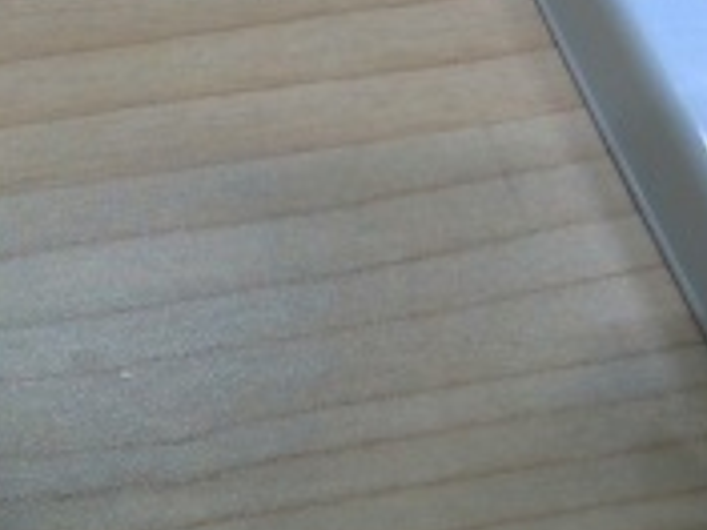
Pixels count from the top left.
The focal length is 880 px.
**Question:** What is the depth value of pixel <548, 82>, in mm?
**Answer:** 129mm

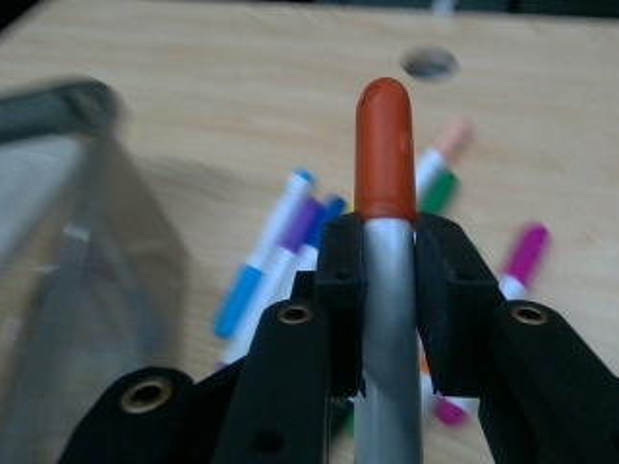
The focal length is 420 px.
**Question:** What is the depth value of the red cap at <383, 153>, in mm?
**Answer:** 109mm

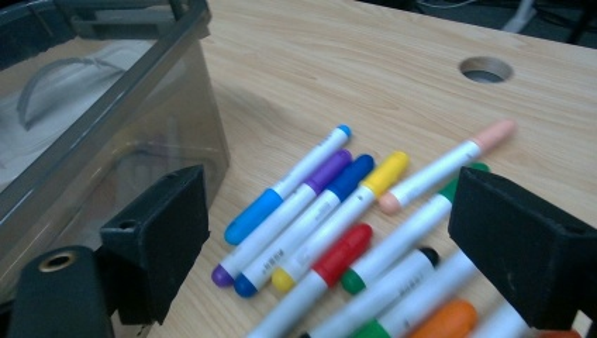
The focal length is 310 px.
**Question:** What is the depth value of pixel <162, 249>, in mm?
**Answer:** 64mm

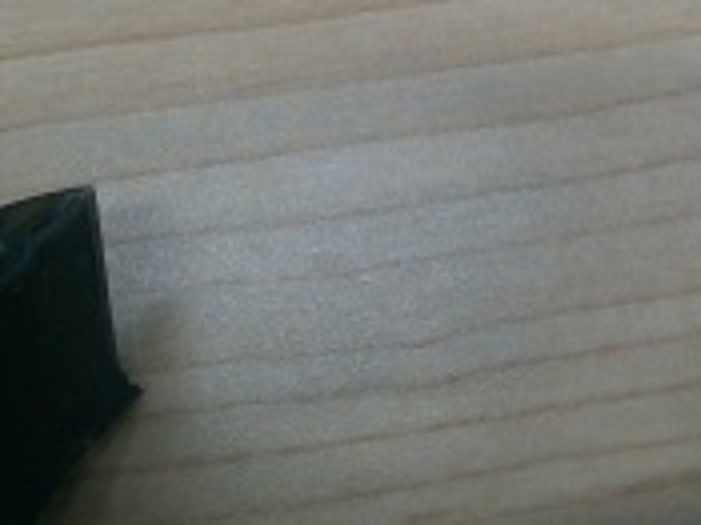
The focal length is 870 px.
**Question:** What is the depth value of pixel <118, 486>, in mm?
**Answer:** 101mm

